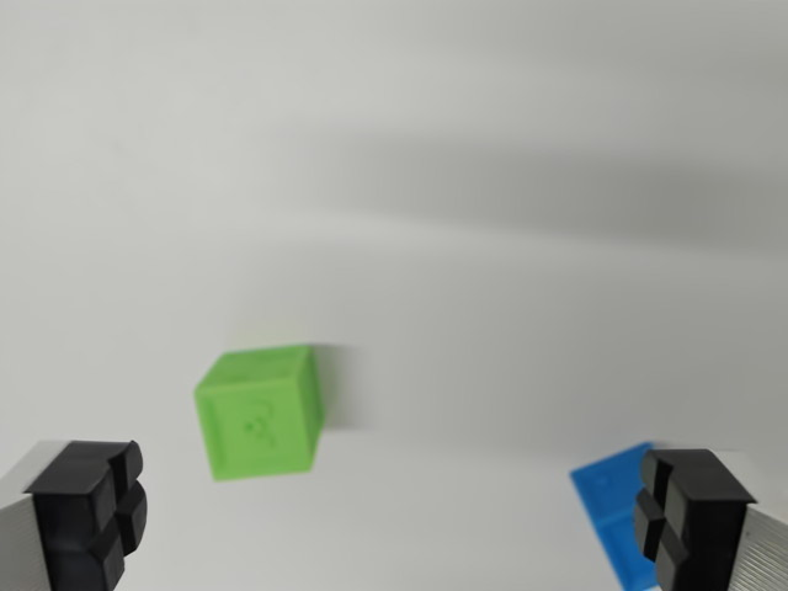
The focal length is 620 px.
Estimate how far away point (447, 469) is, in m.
0.39
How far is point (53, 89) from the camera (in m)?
0.33
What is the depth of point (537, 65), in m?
0.33
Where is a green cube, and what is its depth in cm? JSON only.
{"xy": [259, 397], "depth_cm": 32.6}
